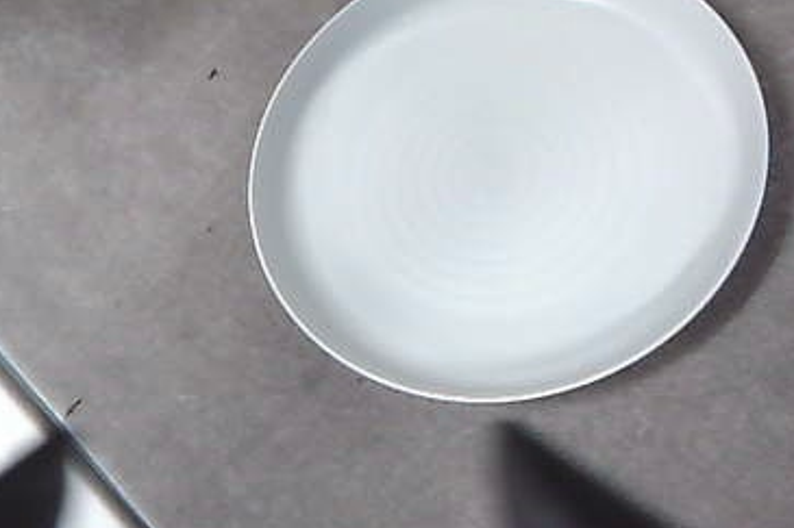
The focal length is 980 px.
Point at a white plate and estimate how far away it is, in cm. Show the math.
Pixel: (507, 177)
Edge pixels: (273, 288), (742, 54)
Size in the image = sqrt((742 - 273)**2 + (288 - 54)**2) = 524 px
True size ~ 18.5 cm
Distance = focal length * true size / size in the image = 980 * 18.5 / 524 = 34.6 cm
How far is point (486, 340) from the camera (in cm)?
34.7
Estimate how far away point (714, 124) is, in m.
0.34
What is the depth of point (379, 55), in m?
0.41
